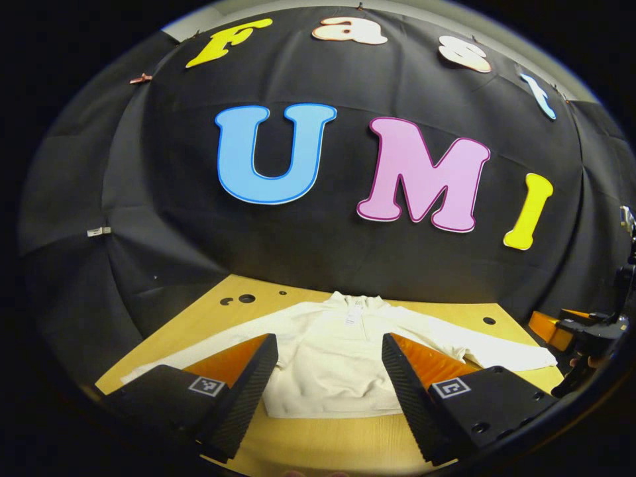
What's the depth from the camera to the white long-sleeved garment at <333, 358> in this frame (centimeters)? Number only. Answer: 38.8
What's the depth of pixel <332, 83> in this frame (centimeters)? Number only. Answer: 42.3
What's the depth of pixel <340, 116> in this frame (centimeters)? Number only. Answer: 45.4
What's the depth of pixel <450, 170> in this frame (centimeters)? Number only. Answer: 43.5
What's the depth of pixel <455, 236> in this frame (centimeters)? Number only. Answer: 50.4
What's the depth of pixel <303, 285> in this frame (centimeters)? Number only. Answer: 67.7
